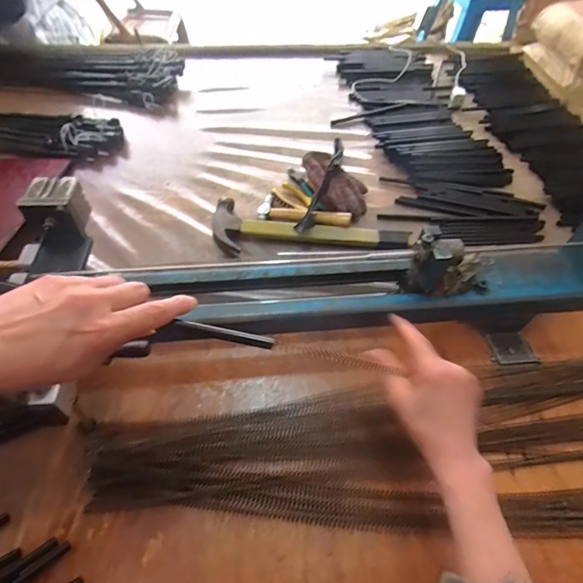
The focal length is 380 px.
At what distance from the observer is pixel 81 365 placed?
0.26 m

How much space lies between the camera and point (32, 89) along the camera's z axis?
945 mm

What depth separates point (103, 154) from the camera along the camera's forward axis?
776mm

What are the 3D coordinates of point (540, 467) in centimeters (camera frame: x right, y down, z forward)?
(28.3, 20.0, 43.3)

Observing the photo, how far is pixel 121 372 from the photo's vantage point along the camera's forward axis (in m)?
0.48

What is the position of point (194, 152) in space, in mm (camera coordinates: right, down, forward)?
(-208, -299, 819)

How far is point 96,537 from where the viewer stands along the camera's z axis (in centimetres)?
37.3

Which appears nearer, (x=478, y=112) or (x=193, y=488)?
(x=193, y=488)

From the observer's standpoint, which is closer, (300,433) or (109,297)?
(109,297)

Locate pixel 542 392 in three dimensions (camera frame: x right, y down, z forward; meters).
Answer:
(0.318, 0.129, 0.483)

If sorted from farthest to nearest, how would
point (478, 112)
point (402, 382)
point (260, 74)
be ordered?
point (260, 74)
point (478, 112)
point (402, 382)

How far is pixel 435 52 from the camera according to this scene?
1.10 metres

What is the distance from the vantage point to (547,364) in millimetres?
509

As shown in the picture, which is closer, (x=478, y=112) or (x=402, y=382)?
(x=402, y=382)

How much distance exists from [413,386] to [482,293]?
0.626 feet

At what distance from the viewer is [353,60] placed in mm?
1036

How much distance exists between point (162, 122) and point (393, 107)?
55.2 cm

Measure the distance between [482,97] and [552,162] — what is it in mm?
276

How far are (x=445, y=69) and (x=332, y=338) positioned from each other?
0.90 m

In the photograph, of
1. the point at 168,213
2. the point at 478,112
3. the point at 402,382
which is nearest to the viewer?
the point at 402,382

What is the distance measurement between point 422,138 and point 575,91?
62.61 inches

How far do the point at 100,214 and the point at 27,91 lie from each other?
54.4cm

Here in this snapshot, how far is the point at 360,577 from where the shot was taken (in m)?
0.36
